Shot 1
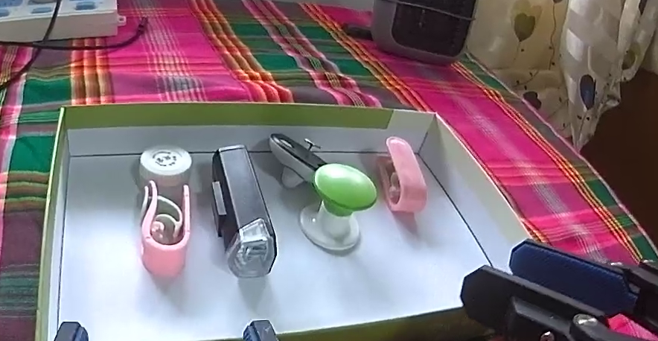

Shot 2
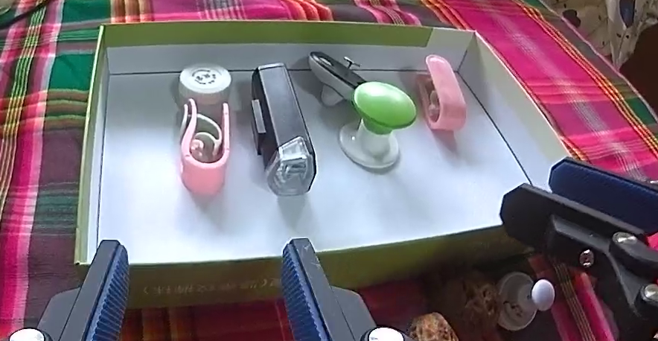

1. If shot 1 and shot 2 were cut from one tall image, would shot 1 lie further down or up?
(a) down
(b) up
(b) up
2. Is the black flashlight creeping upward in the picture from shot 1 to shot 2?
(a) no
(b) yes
(b) yes
